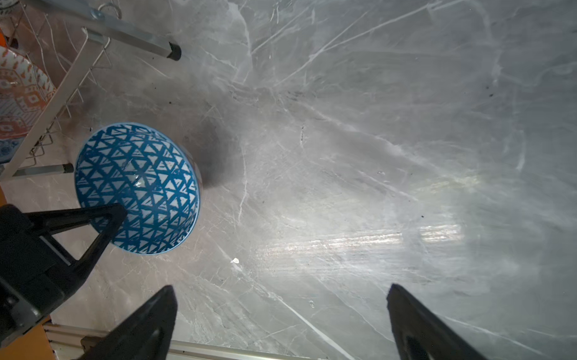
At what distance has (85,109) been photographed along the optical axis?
0.319m

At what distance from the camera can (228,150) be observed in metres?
0.241

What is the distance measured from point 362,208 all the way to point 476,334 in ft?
0.440

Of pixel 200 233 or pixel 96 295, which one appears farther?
pixel 96 295

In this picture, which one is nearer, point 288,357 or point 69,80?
point 69,80

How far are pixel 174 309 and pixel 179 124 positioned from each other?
0.220 meters

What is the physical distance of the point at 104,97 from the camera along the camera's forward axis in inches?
11.74

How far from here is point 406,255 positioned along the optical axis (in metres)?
0.197

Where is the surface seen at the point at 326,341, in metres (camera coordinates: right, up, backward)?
(0.042, -0.169, -0.245)

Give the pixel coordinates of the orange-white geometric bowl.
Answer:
(10, 89)

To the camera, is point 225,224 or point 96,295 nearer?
point 225,224

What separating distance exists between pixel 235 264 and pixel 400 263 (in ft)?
0.611

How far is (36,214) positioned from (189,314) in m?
0.245

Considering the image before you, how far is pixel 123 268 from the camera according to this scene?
0.365 meters

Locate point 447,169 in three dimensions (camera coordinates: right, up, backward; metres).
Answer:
(0.125, 0.008, -0.173)

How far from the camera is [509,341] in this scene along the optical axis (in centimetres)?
18.2

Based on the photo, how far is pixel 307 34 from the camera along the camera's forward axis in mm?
188

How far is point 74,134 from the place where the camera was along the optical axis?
0.343m
